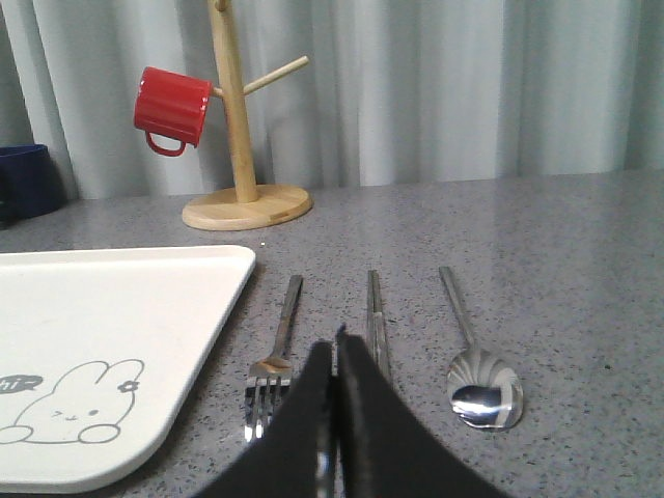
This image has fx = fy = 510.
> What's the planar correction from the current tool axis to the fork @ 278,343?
left by 3.6 cm, down by 10.5 cm
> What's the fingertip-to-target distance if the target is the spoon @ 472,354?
about 19.1 cm
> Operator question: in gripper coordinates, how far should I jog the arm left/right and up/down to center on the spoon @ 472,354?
right by 7.7 cm, down by 9.2 cm
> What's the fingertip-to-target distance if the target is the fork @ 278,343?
about 21.1 cm
